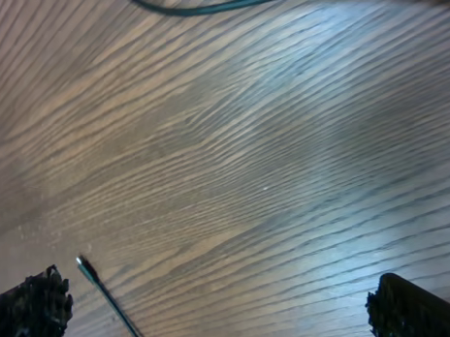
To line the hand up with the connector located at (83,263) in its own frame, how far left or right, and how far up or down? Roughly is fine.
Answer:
Left by 0.15 metres; down by 0.15 metres.
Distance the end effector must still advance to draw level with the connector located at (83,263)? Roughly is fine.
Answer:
0.18 metres.
